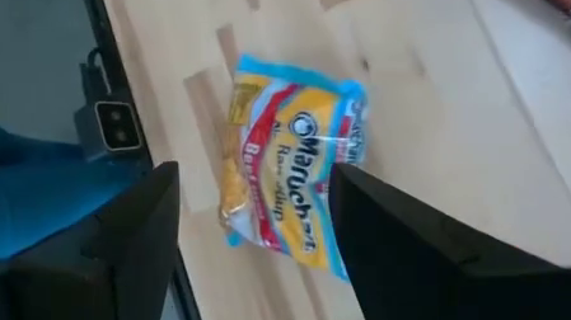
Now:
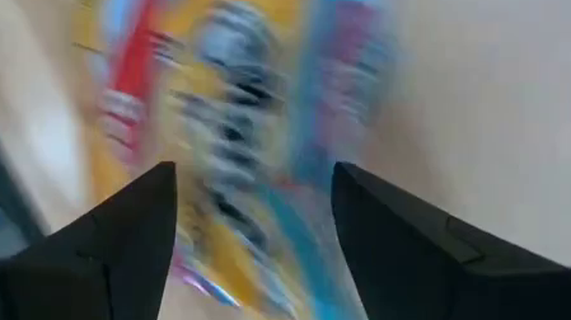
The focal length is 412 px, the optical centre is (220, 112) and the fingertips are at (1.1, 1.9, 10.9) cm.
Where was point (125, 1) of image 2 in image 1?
[261, 107]
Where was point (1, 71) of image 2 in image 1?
[173, 133]
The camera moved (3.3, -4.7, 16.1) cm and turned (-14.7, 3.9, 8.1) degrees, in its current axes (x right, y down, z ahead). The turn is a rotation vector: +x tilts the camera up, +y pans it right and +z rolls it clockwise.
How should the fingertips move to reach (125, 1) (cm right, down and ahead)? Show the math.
In image 1: (261, 107)
Lens distortion: small
Corrected for the turn = (261, 107) rotated by (14.7, -3.9, -8.1) degrees = (225, -5)
Shift in x = 225 - 125 = 100 px
Pixels from centre = 225 - 220 = 5 px
Depth = (focal length * move right - pixels from centre * move ahead) / shift = (412 * 3.3 - 5 * 16.1) / 100 = (1359.6 - 80.5) / 100 = 1279.1 / 100 = 12.8 cm
Right of the camera = (x - centre x) * depth / focal length = (125 - 220) * 12.8 / 412 = -3.0 cm
Down from the camera = (y - centre y) * depth / focal length = (1 - 112) * 12.8 / 412 = -3.4 cm
Offset = (right, down, depth) - fingertips = (-3.0, -3.4, 12.8) - (1.1, 1.9, 10.9) = (-4.1, -5.3, 1.9) cm
Between the fingers? no
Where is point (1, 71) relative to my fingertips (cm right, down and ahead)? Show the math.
In image 1: (173, 133)
Lens distortion: small
Corrected for the turn = (173, 133) rotated by (14.7, -3.9, -8.1) degrees = (139, 35)
Shift in x = 139 - 1 = 138 px
Pixels from centre = 139 - 220 = -81 px
Depth = (focal length * move right - pixels from centre * move ahead) / shift = (412 * 3.3 - (-81) * 16.1) / 138 = (1359.6 - (-1304.1)) / 138 = 2663.7 / 138 = 19.3 cm
Right of the camera = (x - centre x) * depth / focal length = (1 - 220) * 19.3 / 412 = -10.3 cm
Down from the camera = (y - centre y) * depth / focal length = (71 - 112) * 19.3 / 412 = -1.9 cm
Offset = (right, down, depth) - fingertips = (-10.3, -1.9, 19.3) - (1.1, 1.9, 10.9) = (-11.4, -3.8, 8.4) cm
Between the fingers? no
